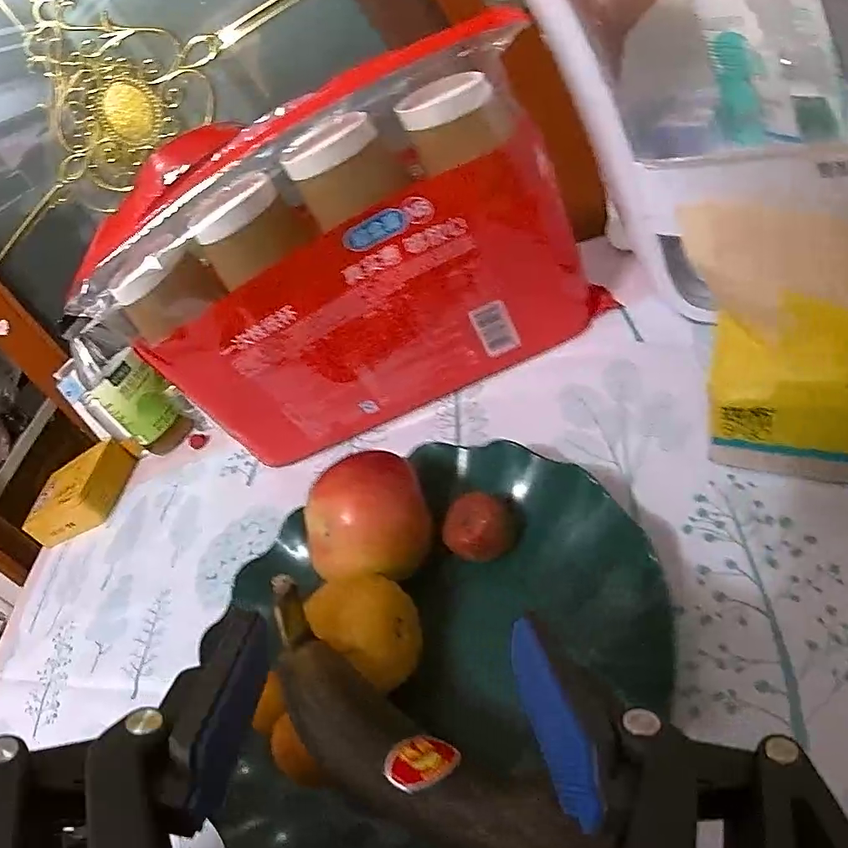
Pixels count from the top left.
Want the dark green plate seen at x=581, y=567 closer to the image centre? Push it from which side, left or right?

right

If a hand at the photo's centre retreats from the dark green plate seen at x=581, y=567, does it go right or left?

left

